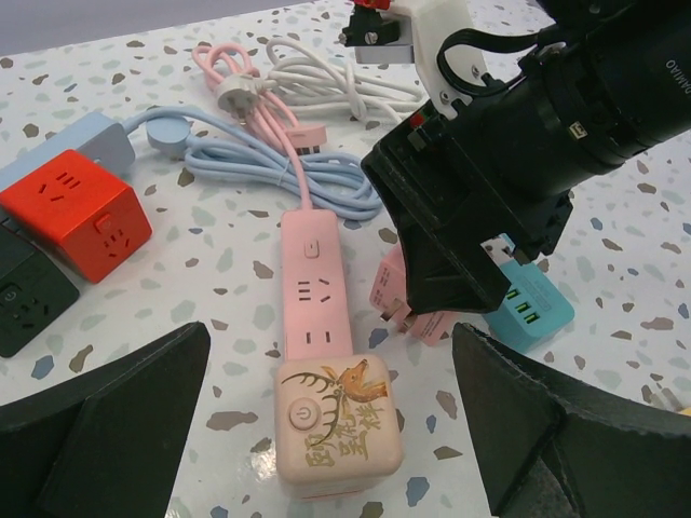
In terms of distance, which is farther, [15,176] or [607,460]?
[15,176]

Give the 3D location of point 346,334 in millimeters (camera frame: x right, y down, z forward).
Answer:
(-4, 47, 277)

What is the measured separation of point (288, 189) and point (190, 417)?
265mm

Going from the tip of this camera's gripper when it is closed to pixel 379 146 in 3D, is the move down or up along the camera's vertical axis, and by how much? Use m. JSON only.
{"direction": "up", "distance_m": 0.077}

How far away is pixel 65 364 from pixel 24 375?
23 millimetres

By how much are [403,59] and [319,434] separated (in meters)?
0.180

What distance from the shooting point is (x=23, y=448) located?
6.5 cm

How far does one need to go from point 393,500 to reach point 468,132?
21.3cm

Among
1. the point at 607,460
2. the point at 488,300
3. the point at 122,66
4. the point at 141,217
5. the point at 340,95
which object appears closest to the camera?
the point at 607,460

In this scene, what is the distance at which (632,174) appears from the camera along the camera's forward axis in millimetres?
457

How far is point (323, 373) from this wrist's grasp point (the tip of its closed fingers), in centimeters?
6.2

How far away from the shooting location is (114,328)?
11.44 inches

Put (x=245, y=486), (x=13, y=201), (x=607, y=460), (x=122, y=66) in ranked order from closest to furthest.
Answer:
(x=607, y=460) → (x=245, y=486) → (x=13, y=201) → (x=122, y=66)

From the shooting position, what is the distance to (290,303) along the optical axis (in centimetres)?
28.5

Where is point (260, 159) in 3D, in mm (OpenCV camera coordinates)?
(-79, -89, 361)

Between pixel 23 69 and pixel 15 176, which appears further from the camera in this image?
pixel 23 69

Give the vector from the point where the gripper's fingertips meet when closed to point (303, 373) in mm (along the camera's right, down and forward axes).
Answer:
(-15, 29, 53)

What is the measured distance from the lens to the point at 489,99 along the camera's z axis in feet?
0.681

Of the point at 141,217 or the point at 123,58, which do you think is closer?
the point at 141,217

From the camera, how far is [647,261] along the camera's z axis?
1.266ft

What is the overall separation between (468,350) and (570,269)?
28.7cm

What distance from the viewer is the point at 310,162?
1.243ft

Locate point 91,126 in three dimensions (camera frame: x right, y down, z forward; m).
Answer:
(-0.200, -0.104, 0.319)

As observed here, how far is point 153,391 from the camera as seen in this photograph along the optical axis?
10.7cm

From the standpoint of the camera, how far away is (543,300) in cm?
31.2

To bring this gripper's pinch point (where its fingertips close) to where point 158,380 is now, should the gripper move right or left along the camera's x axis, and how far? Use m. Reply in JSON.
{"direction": "left", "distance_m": 0.043}

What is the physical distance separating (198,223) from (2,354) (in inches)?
6.13
